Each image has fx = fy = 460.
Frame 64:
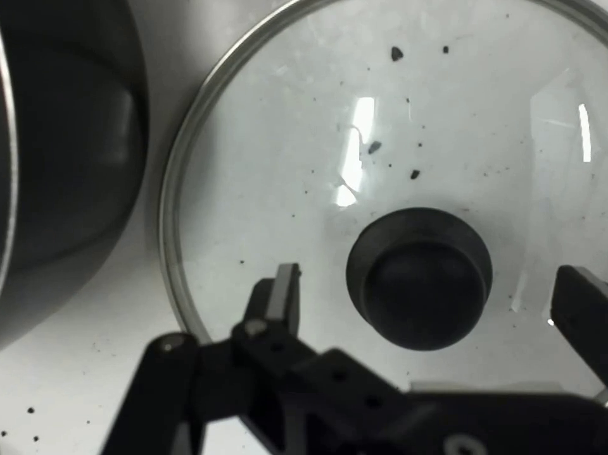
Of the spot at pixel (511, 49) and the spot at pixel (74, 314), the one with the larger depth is the spot at pixel (74, 314).
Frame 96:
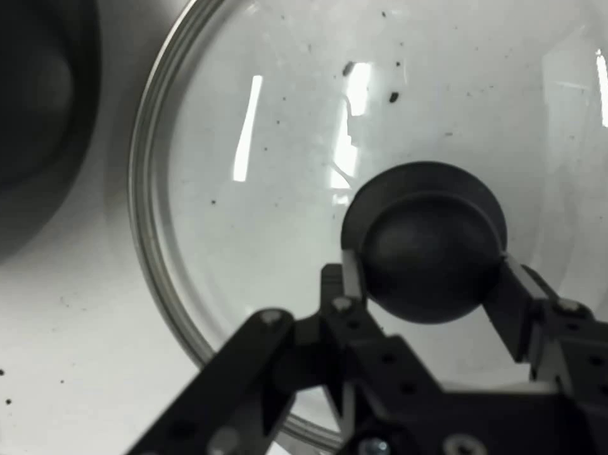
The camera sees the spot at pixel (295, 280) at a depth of 0.237 m.
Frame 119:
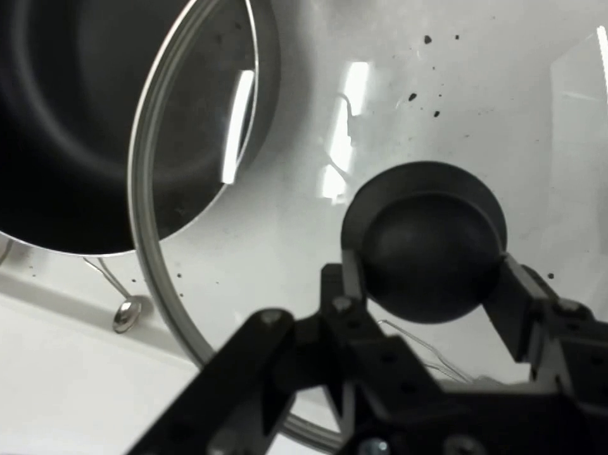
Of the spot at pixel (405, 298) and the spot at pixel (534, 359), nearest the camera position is the spot at pixel (534, 359).
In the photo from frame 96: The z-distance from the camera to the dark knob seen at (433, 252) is 0.147 m.
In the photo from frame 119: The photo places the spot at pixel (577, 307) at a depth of 0.122 m.
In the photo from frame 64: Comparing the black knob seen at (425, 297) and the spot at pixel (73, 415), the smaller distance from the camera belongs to the black knob seen at (425, 297).
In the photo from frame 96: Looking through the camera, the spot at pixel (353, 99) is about 0.206 m away.
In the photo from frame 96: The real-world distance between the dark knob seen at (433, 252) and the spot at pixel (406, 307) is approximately 0.022 m.
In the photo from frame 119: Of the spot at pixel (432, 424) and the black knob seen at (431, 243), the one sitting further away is the black knob seen at (431, 243).
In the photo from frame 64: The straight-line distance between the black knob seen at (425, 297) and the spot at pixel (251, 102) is 0.122 m.
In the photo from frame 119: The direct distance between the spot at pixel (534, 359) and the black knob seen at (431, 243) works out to 0.045 m.
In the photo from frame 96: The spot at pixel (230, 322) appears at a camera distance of 0.250 m.
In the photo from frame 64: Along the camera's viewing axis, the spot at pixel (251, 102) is 0.223 m out.
